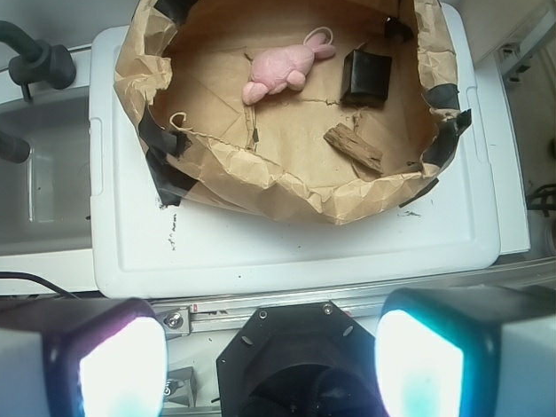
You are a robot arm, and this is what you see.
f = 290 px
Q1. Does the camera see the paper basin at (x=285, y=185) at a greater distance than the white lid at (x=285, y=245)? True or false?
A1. false

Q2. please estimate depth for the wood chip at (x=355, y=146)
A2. 29.0 centimetres

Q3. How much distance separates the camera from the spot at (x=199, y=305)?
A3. 28.8 centimetres

